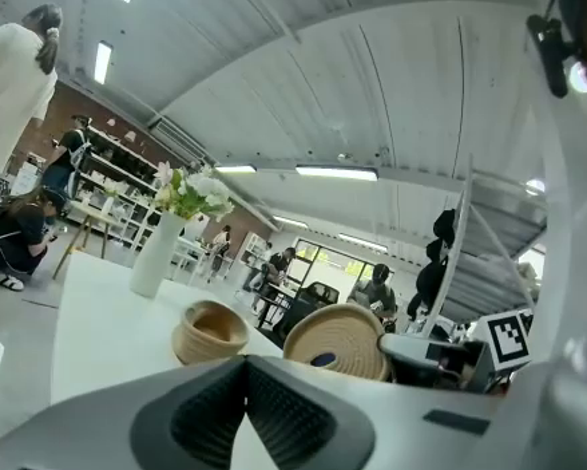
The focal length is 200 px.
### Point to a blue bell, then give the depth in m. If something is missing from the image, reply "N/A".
N/A

### Locate any lid and estimate the distance from the camera (m). If something is missing from the image, reply "N/A".
column 336, row 342, 0.30 meters

